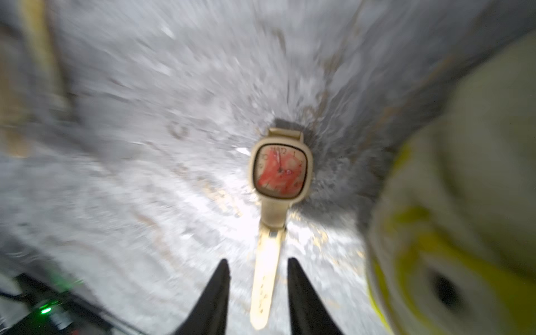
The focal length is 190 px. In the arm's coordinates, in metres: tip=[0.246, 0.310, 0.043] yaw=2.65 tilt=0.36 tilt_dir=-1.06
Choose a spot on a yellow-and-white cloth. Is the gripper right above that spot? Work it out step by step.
Yellow-and-white cloth: at (451, 237)
Where the gripper would land: (274, 235)
Gap right in the picture: about 0.062 m
Gap up in the picture: about 0.041 m
Picture right, in the arm's axes = (cos(yaw), sin(yaw)) = (cos(2.65), sin(2.65)) = (-0.882, 0.472)
Picture up, in the arm's axes = (-sin(yaw), cos(yaw)) = (-0.472, -0.882)
Move = gap right * picture right + gap up * picture up = 0.062 * (-0.882, 0.472) + 0.041 * (-0.472, -0.882) = (-0.074, -0.007) m
Target = tip + move = (0.246, 0.310) + (-0.074, -0.007) = (0.172, 0.303) m
Length of the move = sqrt((-0.074)^2 + (-0.007)^2) = 0.074 m
Lined up (within 0.02 m)? 0.074 >= 0.02, so no
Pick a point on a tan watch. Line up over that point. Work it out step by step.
Tan watch: at (281, 157)
Where the gripper would land: (274, 235)
Gap right in the picture: about 0.004 m
Gap up in the picture: about 0.051 m
Picture right, in the arm's axes = (cos(yaw), sin(yaw)) = (cos(2.65), sin(2.65)) = (-0.882, 0.472)
Picture up, in the arm's axes = (-sin(yaw), cos(yaw)) = (-0.472, -0.882)
Move = gap right * picture right + gap up * picture up = 0.004 * (-0.882, 0.472) + 0.051 * (-0.472, -0.882) = (-0.028, -0.043) m
Target = tip + move = (0.246, 0.310) + (-0.028, -0.043) = (0.218, 0.267) m
Length of the move = sqrt((-0.028)^2 + (-0.043)^2) = 0.051 m
Lined up already (within 0.02 m)? 0.051 >= 0.02, so no
